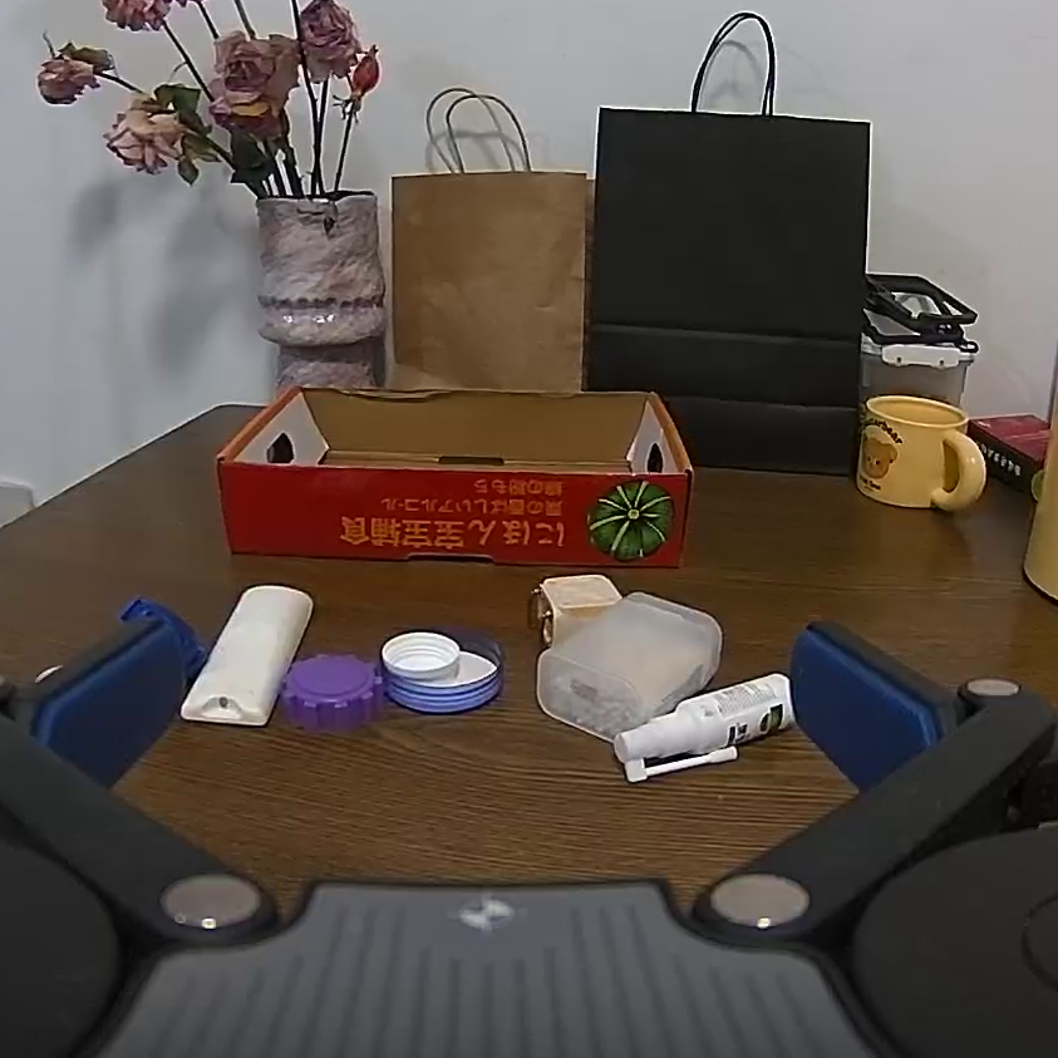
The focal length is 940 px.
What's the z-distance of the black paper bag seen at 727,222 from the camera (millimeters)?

Around 812 mm.

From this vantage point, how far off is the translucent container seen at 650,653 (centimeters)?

Estimated at 45.0 cm.

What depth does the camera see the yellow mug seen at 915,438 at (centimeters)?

Estimated at 73.0 cm.

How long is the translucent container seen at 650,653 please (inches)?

It's 3.9 in long.

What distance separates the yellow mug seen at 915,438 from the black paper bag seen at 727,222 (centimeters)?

About 25.5 cm.

